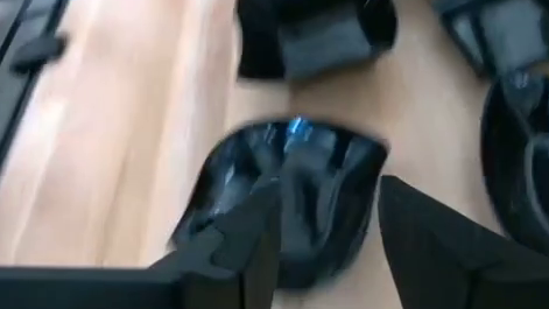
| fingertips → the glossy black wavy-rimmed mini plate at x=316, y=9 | 14.4 centimeters |
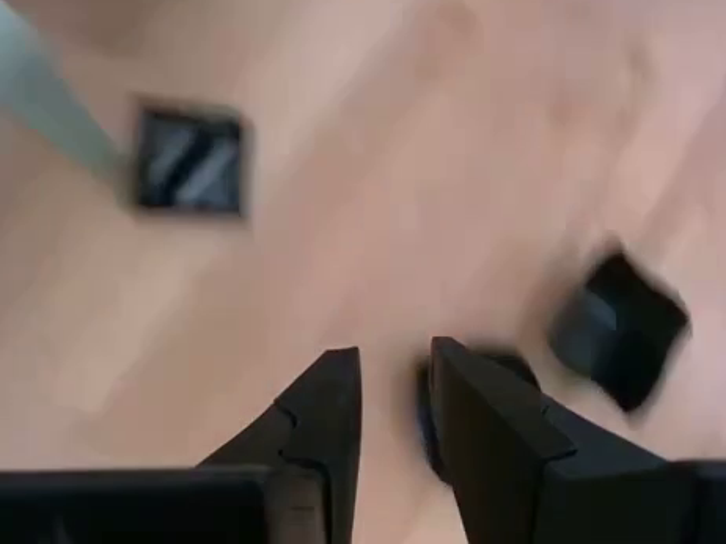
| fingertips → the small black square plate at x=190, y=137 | 22.4 centimeters |
